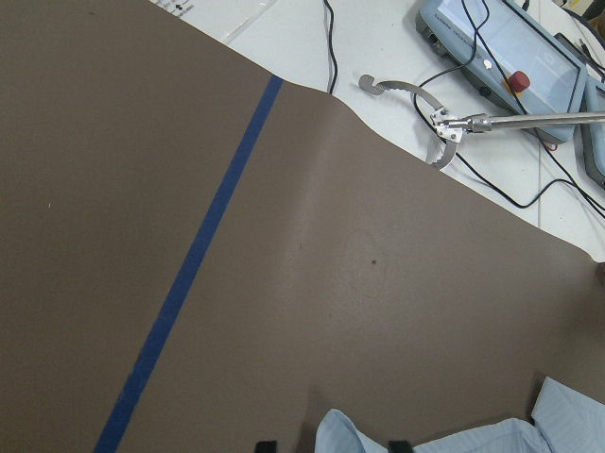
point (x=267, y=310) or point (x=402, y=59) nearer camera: point (x=267, y=310)
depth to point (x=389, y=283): 0.33m
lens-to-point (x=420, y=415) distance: 0.30m
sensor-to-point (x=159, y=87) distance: 0.31m
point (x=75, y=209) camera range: 0.25m
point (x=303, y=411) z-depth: 0.26m
